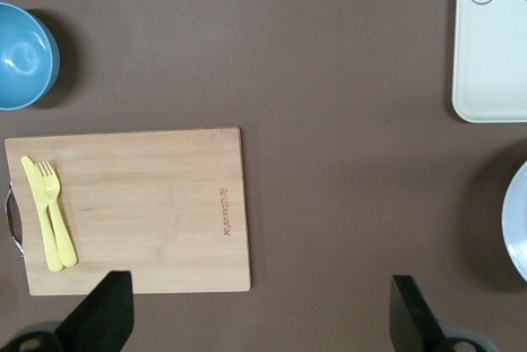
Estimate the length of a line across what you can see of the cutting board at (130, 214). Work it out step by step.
Actual size: about 32.3 cm
Opposite edges: (21, 219), (244, 209)
Size in the image = sqrt((244 - 21)^2 + (219 - 209)^2) = 223 px
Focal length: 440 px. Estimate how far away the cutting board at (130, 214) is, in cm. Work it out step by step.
Distance from the camera = focal length * actual size / size in the image = 440 * 32.3 / 223 = 63.7 cm
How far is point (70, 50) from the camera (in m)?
0.596
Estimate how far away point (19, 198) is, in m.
0.621
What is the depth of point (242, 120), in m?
0.605
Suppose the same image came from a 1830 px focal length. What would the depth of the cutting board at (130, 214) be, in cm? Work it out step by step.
Distance from the camera = focal length * actual size / size in the image = 1830 * 32.3 / 223 = 265.1 cm
